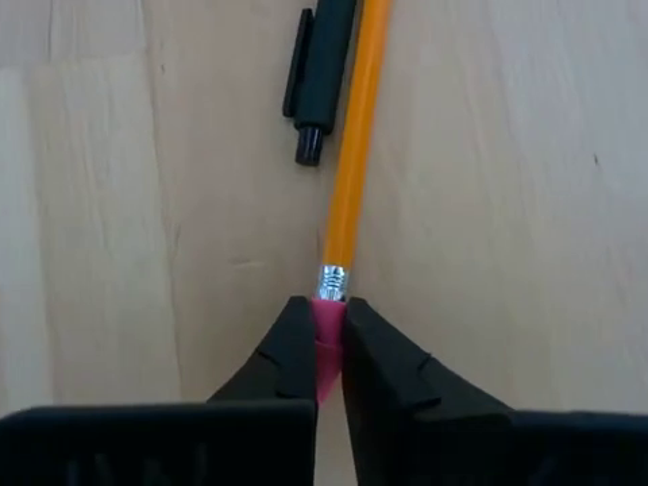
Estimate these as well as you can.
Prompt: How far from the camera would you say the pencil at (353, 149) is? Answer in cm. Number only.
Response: 10

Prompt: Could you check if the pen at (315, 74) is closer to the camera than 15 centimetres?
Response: Yes.

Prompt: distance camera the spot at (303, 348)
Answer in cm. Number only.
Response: 8

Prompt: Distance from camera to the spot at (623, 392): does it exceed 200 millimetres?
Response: No.

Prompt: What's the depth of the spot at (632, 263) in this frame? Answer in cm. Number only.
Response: 11

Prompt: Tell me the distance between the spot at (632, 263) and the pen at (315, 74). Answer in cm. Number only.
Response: 9

